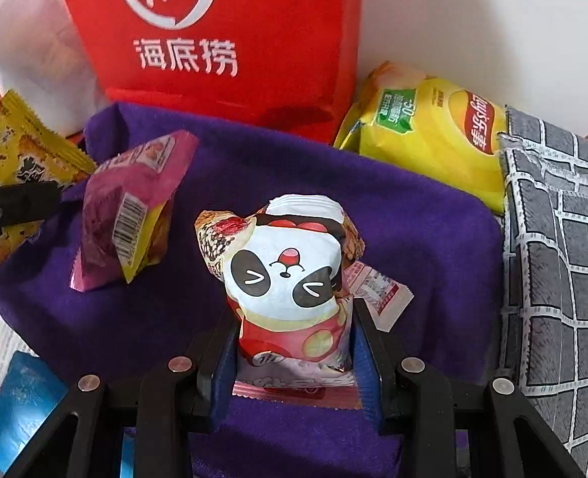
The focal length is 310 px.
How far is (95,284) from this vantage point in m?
0.18

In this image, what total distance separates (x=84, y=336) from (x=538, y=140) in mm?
370

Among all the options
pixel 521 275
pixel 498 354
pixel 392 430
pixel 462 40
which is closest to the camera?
pixel 392 430

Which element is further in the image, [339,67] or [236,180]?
[236,180]

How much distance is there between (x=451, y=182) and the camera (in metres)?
0.20

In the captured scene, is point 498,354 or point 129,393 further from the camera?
point 498,354

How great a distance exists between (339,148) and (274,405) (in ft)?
0.57

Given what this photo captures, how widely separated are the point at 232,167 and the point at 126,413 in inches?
7.65

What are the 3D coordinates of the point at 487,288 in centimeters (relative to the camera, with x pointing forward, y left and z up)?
(15.3, -11.2, -3.0)

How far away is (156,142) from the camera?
17.8 cm

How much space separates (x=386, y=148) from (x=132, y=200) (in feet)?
0.55

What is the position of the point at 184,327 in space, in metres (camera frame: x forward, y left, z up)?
(0.178, 0.068, -0.055)

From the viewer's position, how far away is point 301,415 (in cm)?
15.3

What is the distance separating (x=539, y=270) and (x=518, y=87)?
203mm

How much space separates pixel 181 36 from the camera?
165 millimetres

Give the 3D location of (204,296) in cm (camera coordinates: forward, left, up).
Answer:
(18.8, 5.6, -3.7)

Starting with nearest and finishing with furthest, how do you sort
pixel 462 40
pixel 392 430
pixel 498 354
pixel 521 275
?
pixel 392 430 < pixel 521 275 < pixel 498 354 < pixel 462 40

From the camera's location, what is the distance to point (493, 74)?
8.57 inches

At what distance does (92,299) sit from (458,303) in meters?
0.24

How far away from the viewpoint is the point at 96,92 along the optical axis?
0.823ft

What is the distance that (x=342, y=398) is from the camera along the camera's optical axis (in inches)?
4.00

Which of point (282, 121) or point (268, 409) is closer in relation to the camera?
point (268, 409)

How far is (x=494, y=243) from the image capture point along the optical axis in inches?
6.65
